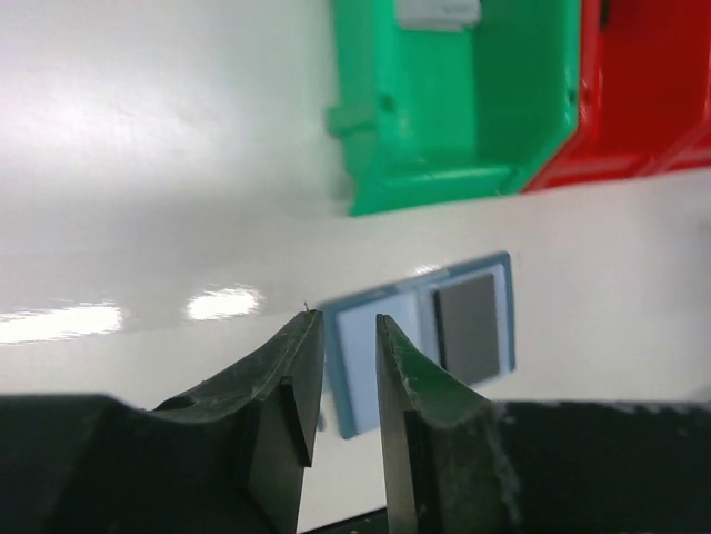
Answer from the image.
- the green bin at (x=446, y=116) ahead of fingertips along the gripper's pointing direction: 18.0 cm
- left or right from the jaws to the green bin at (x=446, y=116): right
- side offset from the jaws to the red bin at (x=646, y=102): right 20.8 cm
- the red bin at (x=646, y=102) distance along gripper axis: 21.1 cm
